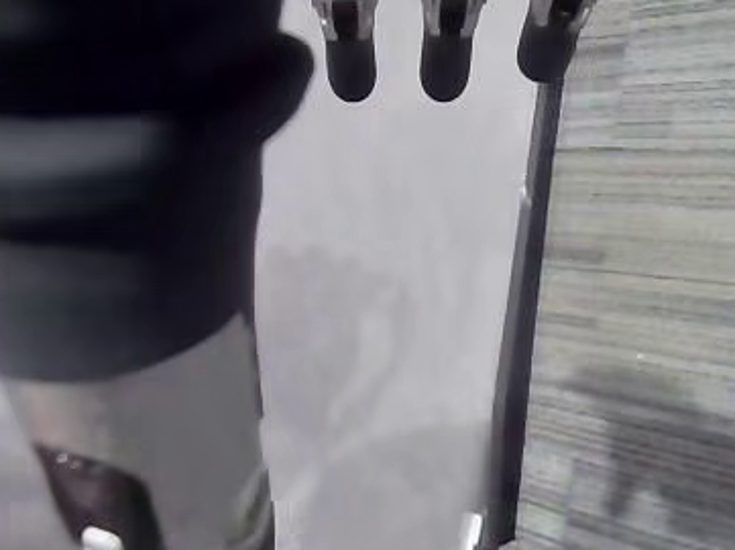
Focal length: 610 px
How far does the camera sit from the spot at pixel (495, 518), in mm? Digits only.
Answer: 644
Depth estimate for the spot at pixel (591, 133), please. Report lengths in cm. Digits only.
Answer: 69.8
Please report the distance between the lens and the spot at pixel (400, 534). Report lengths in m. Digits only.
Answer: 0.499
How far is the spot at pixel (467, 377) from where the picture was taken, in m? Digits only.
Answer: 0.571
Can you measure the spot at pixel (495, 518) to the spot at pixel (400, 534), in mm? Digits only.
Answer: 185
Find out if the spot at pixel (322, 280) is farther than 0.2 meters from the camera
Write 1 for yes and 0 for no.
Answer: 1
